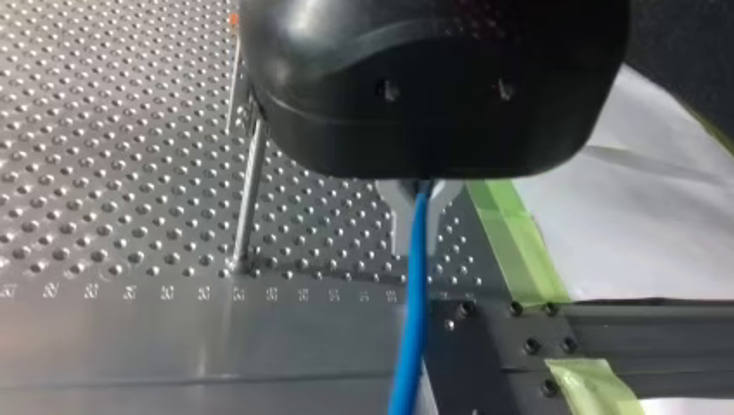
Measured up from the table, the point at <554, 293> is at 0.0 cm.
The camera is 27.1 cm above the table.
